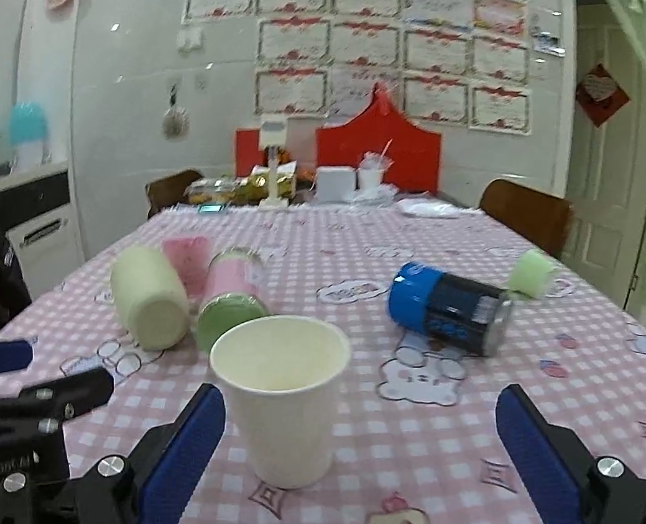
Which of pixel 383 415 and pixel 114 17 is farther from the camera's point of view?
pixel 114 17

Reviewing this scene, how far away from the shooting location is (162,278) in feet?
1.122

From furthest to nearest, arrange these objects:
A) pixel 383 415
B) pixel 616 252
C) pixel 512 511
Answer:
pixel 616 252 → pixel 383 415 → pixel 512 511

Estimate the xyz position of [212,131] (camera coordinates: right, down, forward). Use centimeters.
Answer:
(-42.8, -49.8, 137.2)

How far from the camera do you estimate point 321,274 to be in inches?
20.94

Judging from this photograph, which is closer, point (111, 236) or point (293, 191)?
point (293, 191)

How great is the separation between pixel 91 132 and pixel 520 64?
5.888 ft

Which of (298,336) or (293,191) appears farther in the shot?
(293,191)

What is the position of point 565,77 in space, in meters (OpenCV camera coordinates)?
(1.024, -0.831, 1.284)

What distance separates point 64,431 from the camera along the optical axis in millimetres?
226

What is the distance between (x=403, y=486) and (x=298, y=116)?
53.32 inches

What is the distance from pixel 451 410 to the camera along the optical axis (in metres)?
0.267

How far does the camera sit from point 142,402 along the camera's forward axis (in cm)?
27.0

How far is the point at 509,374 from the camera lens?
305mm

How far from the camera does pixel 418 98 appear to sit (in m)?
1.341

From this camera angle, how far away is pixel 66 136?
1.324 meters

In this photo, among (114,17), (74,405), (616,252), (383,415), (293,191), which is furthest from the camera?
(616,252)

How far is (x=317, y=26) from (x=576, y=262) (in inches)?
83.23

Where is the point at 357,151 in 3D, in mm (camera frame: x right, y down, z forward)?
(106, -359, 1205)

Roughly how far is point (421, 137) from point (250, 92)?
651 millimetres

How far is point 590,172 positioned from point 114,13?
271.5 centimetres

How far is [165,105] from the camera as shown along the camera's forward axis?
1.327 m

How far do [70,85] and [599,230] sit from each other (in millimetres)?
2962
